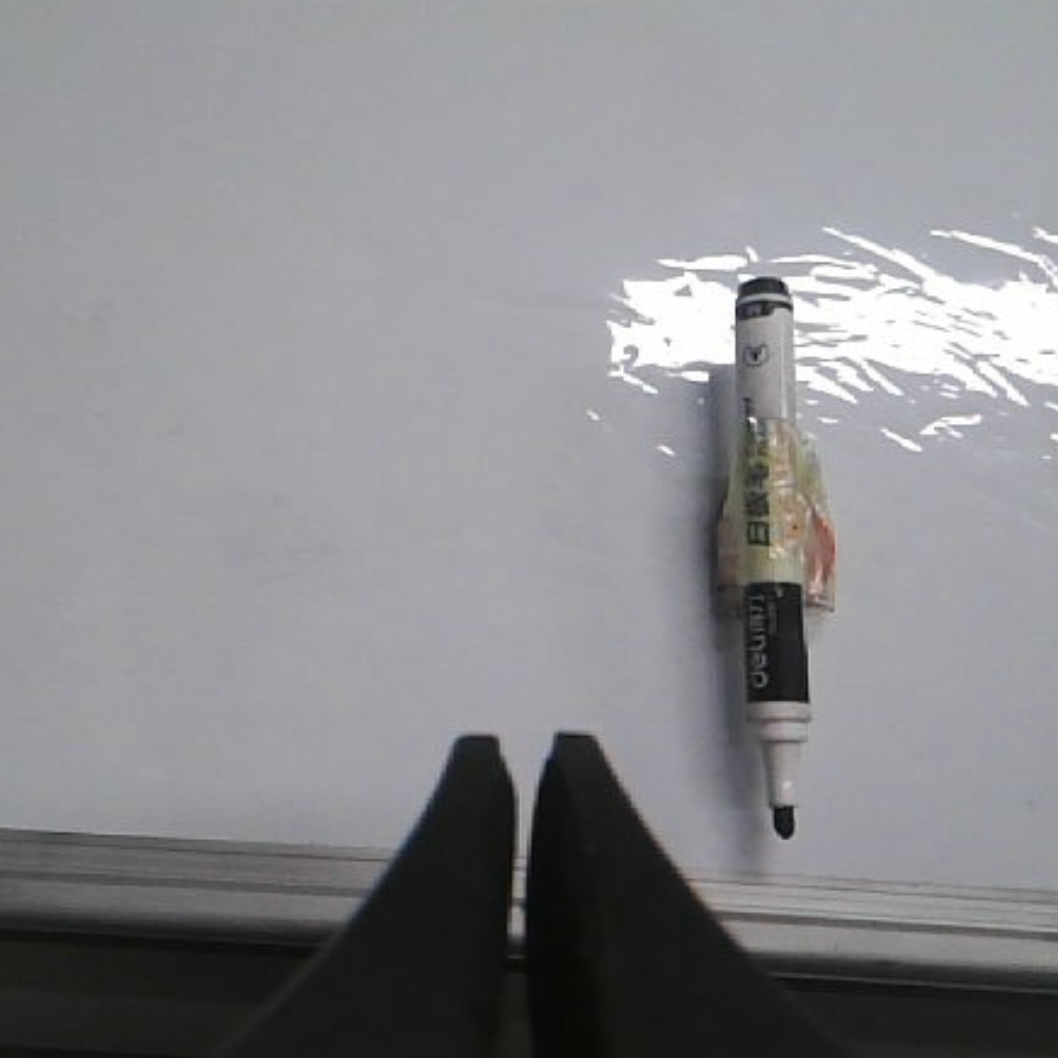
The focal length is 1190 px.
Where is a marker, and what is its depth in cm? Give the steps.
Pixel: (772, 518)
Opposite edges: (746, 282), (803, 744)
Apparent size = sqrt((803 - 746)^2 + (744 - 282)^2) = 466 px
Physical size: about 11.6 cm
Distance = focal length * physical size / apparent size = 1190 * 11.6 / 466 = 29.6 cm
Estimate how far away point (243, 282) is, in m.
0.337
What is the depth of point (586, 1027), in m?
0.072
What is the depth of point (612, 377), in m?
0.330
